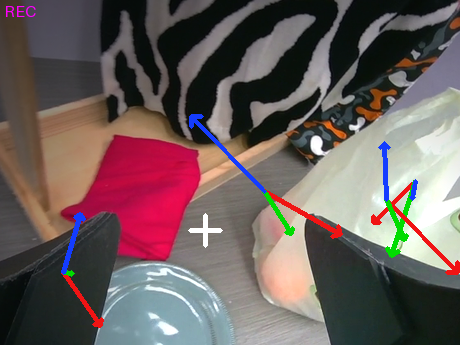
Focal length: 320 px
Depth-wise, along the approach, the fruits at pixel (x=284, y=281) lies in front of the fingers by 10 cm.
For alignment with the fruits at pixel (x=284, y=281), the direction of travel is right.
